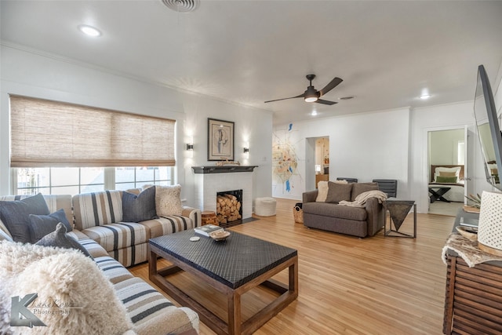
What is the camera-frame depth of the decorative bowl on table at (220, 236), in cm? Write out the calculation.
Edge pixels: (210, 237), (230, 234)
Real size parallel to the image plane ≈ 20.3 cm
Apparent size = √((230 - 210)² + (237 - 234)²) = 20 px
Focal length ≈ 230 px
Distance = focal length · real size / apparent size = 230 · 20.3 / 20 = 233.4 cm
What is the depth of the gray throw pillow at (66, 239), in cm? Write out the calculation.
Edge pixels: (35, 243), (91, 257)
Real size parallel to the image plane ≈ 30.8 cm
Apparent size = √((91 - 35)² + (257 - 243)²) = 58 px
Distance = focal length · real size / apparent size = 230 · 30.8 / 58 = 122.1 cm
